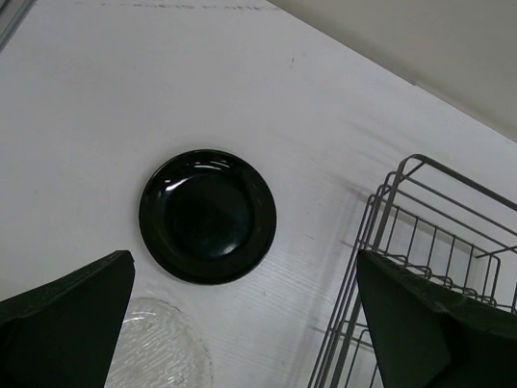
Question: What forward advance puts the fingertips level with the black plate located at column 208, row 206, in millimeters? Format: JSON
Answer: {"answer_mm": 193}

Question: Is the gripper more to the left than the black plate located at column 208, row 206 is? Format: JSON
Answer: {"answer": false}

